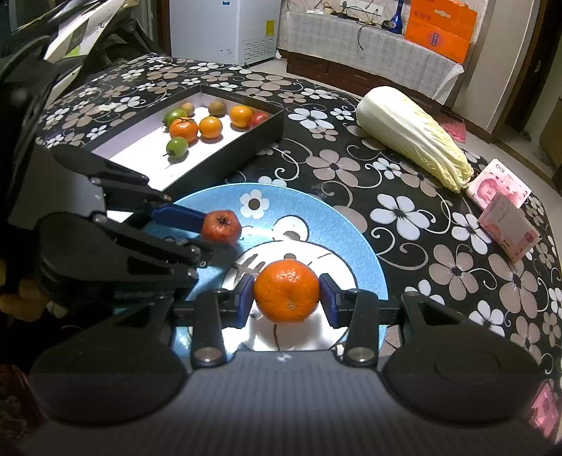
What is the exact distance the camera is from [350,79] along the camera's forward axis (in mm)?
1582

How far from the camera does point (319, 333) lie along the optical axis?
18.3 centimetres

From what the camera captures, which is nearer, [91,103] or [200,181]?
[200,181]

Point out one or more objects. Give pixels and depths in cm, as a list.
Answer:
- white chest freezer (224, 27): 151.5 cm

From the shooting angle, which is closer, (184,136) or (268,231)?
(268,231)

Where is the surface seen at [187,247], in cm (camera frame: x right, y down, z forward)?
(-6.1, 2.0, 15.5)

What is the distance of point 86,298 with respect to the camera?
0.082 meters

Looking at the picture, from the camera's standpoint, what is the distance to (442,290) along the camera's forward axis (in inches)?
8.76

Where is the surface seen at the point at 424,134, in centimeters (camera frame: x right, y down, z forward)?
(19.4, -11.4, 31.6)

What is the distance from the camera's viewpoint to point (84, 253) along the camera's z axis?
0.286 feet

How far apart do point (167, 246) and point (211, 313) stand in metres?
0.072

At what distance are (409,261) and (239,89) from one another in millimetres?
437

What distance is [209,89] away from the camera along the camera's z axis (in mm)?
382

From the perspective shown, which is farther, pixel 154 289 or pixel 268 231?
pixel 268 231

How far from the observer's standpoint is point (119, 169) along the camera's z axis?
0.167m

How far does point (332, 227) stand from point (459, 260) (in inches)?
6.51

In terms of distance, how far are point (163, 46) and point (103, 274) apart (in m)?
2.555

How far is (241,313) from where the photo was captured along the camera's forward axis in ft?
0.320
